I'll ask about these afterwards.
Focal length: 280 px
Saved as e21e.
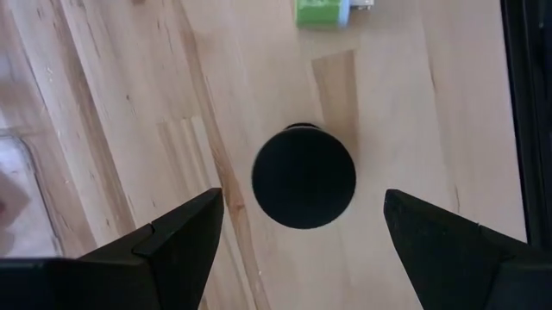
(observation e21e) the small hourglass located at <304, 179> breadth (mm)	46
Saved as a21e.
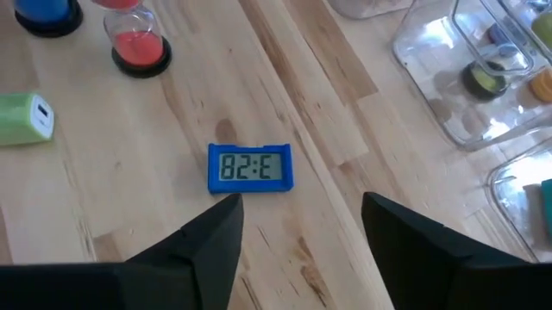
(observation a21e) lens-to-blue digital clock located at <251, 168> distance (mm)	208
